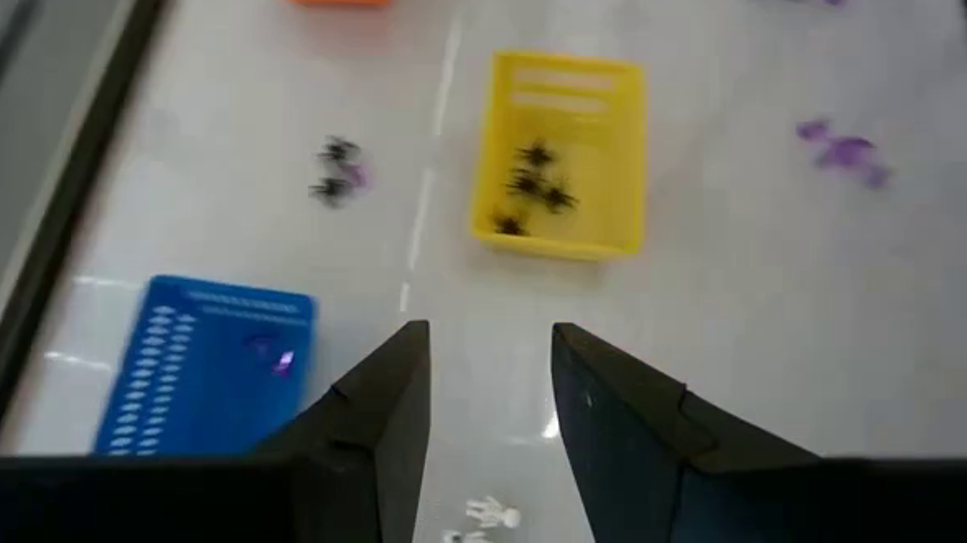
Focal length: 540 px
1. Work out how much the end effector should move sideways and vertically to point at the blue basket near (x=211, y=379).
Go 17.6 cm left and 15.7 cm down.
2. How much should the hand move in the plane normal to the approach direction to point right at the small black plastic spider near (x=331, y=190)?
It's 10.1 cm left and 4.3 cm down in the gripper's frame.
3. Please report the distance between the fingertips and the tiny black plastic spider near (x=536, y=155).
roughly 33.9 cm
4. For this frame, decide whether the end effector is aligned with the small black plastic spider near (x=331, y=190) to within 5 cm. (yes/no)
no
